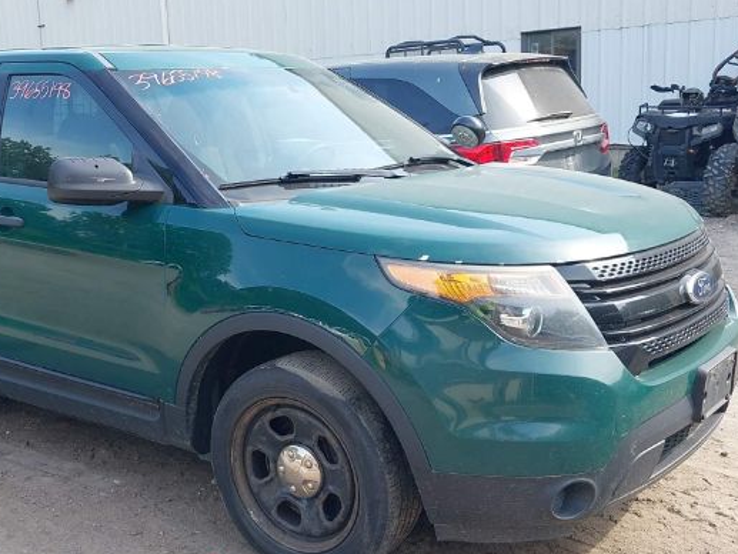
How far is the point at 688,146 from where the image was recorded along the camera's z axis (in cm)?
1193

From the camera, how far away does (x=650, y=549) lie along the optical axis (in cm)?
392

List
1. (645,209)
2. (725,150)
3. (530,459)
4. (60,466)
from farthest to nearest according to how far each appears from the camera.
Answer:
(725,150) > (60,466) > (645,209) > (530,459)

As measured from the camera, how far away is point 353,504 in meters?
3.56

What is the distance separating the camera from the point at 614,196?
404 centimetres

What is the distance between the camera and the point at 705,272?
3.93 metres

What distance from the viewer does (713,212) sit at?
11387 mm

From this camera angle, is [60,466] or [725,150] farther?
[725,150]

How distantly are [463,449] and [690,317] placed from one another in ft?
3.37

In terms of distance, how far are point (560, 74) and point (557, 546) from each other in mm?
5704

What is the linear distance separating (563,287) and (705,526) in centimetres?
137

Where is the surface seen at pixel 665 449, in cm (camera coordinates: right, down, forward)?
(99, 57, 360)

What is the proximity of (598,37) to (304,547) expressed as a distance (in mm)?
11990

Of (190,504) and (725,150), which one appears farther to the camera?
(725,150)

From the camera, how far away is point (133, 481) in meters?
4.61

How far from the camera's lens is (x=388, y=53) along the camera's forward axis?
1226cm

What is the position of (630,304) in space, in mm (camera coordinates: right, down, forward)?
(831, 90, 3453)

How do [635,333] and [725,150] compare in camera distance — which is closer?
[635,333]

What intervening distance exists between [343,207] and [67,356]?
1410mm

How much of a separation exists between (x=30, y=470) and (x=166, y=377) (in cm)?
125

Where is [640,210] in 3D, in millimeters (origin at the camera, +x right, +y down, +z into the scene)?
(964, -235, 3872)

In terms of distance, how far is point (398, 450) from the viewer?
345 cm

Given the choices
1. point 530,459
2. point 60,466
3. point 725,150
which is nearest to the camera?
point 530,459
